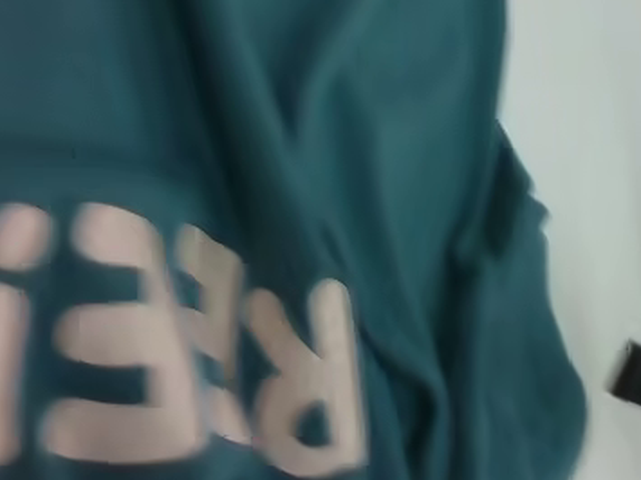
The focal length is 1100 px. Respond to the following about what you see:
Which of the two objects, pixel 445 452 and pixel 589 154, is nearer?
pixel 445 452

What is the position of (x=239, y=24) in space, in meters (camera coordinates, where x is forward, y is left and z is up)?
(0.273, 0.020, 0.053)

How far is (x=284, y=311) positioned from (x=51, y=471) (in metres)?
0.082

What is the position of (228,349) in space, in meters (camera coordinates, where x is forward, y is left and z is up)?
(0.285, 0.024, -0.028)

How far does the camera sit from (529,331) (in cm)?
44.1

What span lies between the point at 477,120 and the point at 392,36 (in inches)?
2.50

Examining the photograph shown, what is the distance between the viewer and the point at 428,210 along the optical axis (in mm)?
386

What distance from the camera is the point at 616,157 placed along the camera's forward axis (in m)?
0.614

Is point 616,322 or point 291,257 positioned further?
point 616,322

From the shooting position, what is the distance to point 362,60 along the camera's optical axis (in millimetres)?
349

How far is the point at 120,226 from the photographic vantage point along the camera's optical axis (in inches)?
9.45

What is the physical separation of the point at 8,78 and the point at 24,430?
0.234ft

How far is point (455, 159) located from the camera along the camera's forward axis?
1.336 feet

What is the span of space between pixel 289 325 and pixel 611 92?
395 mm

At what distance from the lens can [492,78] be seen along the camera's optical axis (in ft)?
1.428

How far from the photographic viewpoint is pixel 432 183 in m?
0.390

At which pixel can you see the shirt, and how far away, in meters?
(89, 20), 0.256 meters

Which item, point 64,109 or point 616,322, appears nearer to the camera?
point 64,109
